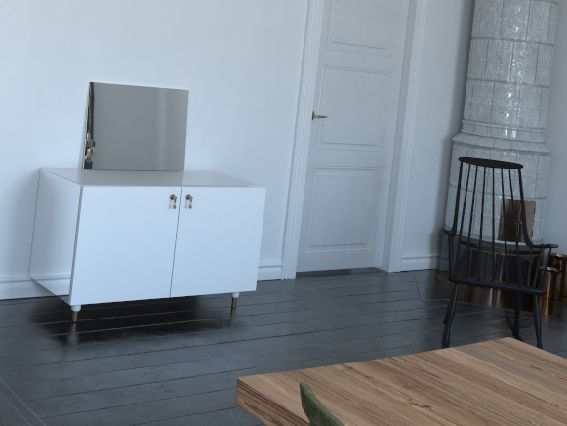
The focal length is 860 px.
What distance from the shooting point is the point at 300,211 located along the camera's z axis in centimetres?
606

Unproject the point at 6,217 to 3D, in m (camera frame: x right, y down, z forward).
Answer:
(-1.53, 0.03, 4.73)

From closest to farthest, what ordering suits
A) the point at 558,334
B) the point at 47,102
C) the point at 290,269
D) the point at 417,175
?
the point at 47,102 < the point at 558,334 < the point at 290,269 < the point at 417,175

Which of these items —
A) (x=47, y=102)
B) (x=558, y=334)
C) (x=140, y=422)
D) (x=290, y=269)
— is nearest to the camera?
(x=140, y=422)

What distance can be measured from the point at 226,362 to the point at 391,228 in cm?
267

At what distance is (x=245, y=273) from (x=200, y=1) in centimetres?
167

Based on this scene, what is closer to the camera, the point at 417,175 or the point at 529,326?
the point at 529,326

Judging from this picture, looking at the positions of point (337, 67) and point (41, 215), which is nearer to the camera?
point (41, 215)

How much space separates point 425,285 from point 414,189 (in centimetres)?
77

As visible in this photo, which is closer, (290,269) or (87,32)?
(87,32)

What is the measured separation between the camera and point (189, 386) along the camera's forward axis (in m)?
3.98

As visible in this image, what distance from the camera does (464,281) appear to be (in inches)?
195

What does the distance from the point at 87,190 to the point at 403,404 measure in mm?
2670

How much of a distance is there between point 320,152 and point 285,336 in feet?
5.66

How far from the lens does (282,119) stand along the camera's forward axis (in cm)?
584

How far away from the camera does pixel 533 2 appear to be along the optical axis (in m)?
6.35

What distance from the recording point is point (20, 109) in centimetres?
464

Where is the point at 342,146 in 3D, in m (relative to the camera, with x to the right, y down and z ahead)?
(0.43, -0.48, 6.32)

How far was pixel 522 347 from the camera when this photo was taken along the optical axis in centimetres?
266

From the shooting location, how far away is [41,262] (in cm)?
475

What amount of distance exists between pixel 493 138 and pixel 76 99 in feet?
10.5

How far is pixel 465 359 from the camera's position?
2494mm

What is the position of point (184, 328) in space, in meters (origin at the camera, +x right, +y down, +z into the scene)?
(-0.53, 0.61, 4.76)
